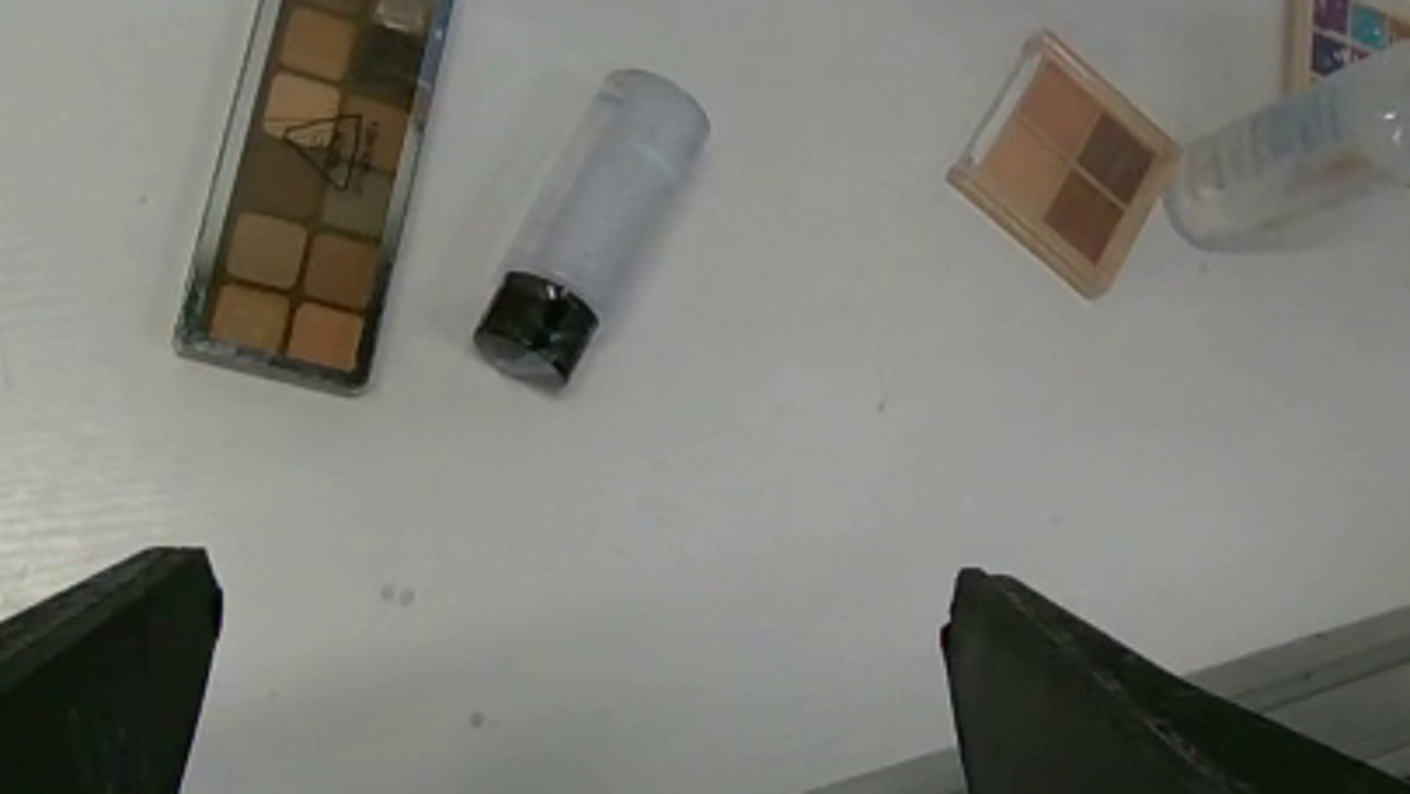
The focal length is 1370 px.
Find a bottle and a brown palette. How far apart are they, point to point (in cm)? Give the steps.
Bottle: at (1397, 120), depth ≈ 40.3 cm
Brown palette: at (1063, 165), depth ≈ 46.7 cm
Offset across the image ≈ 8.0 cm
Depth offset = 46.7 - 40.3 = 6.4 cm
Total distance = sqrt(offset across the image^2 + depth offset^2) = sqrt(8.0^2 + 6.4^2) = 10.2 cm
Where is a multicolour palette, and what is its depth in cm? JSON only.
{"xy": [1342, 22], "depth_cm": 52.6}
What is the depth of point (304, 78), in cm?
37.9
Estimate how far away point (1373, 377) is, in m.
0.511
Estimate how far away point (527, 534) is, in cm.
38.9
